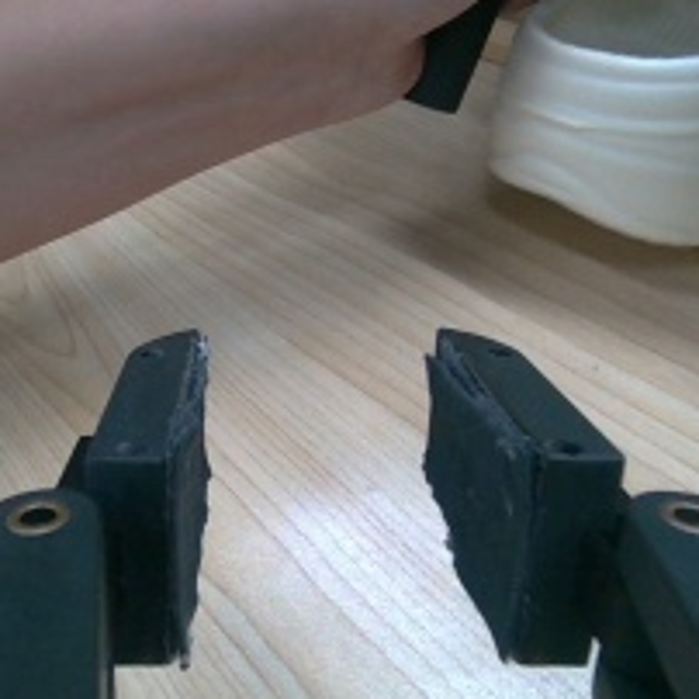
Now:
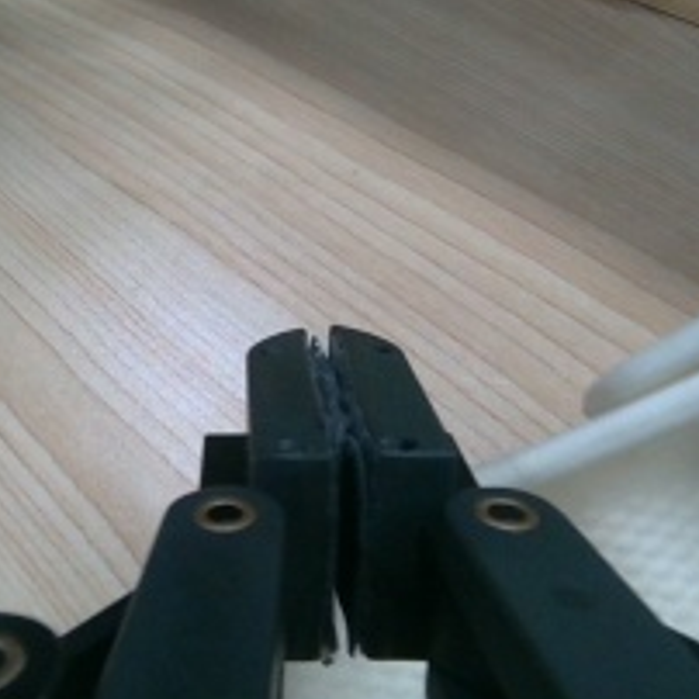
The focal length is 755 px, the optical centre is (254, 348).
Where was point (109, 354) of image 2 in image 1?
[349, 563]
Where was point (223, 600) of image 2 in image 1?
on the gripper
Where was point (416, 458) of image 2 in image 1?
on the gripper
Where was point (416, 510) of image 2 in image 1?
on the gripper
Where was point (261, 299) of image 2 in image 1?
hidden
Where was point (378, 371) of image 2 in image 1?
on the gripper
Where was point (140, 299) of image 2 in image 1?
[377, 501]
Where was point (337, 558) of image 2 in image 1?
on the gripper
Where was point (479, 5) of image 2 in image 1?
out of view
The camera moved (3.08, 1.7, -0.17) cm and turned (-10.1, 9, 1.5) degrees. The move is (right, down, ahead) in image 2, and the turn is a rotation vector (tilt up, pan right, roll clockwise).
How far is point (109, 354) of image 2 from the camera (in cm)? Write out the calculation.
Same point in image 1: (349, 563)
Lens distortion: small
With the camera's turn undone = (349, 563) rotated by (10.1, -9, -1.5) degrees = (232, 422)
Shift in x = 232 - 109 = 123 px
Pixels from centre = 232 - 254 = -22 px
Depth = (focal length * move right - pixels from centre * move ahead) / shift = (755 * 3.08 - (-22) * (-0.17)) / 123 = (2325.4 - 3.74) / 123 = 2321.66 / 123 = 18.9 cm
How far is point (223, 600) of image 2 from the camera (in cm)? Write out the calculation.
Same point in image 1: it moves with the camera, so can't triangulate
Depth by eye ≈ 6.0 cm
